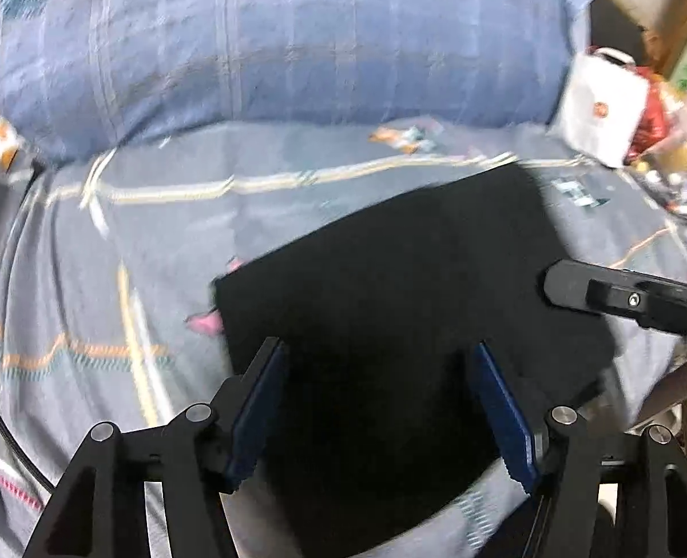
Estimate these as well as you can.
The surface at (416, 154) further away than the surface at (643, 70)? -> no
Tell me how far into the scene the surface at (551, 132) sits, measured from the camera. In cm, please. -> roughly 61.5 centimetres
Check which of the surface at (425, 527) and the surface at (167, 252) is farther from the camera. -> the surface at (167, 252)
